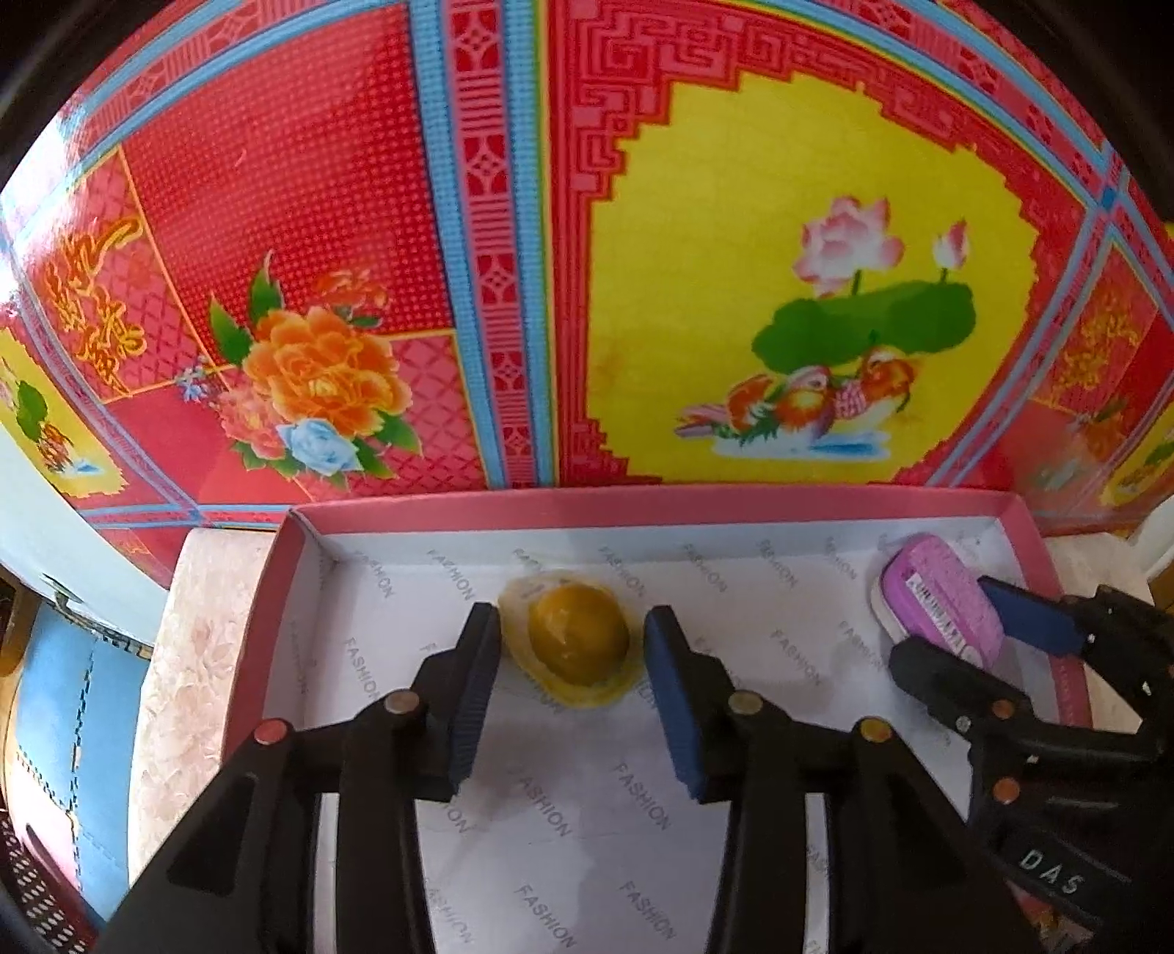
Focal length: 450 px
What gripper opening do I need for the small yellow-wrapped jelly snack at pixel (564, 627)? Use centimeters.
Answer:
Roughly 3.2 cm.
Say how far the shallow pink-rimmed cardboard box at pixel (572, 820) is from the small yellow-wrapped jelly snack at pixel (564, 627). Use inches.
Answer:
Roughly 2.1 in.
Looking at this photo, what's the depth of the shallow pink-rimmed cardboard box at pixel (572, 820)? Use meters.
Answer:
Roughly 0.095 m.
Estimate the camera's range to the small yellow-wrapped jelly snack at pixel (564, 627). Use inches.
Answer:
Roughly 4.4 in.
